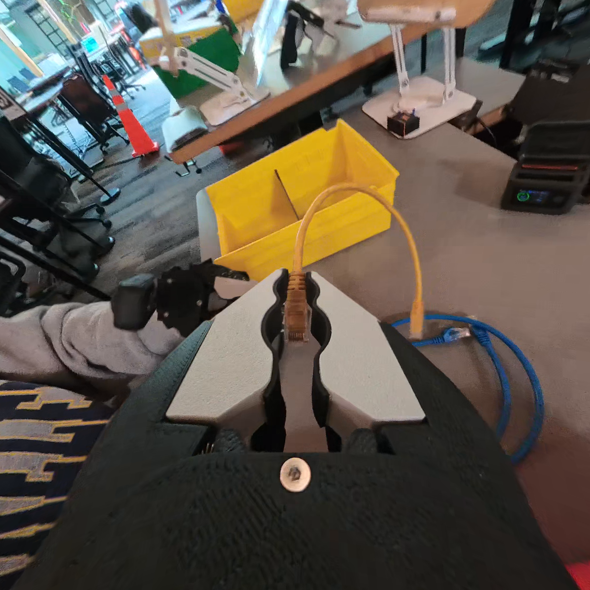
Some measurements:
Of the spot at pixel (108, 159) and the spot at pixel (260, 134), which is a longer way from the camera?
1: the spot at pixel (108, 159)
2: the spot at pixel (260, 134)
1
Could you estimate how far the spot at pixel (89, 154) is from the camera?
1: 4.0 m
2: 1.2 m
3: 2.2 m
1
Say the depth of the spot at pixel (67, 253).
1: 6.7 m
2: 3.8 m
3: 2.1 m
4: 1.2 m
3
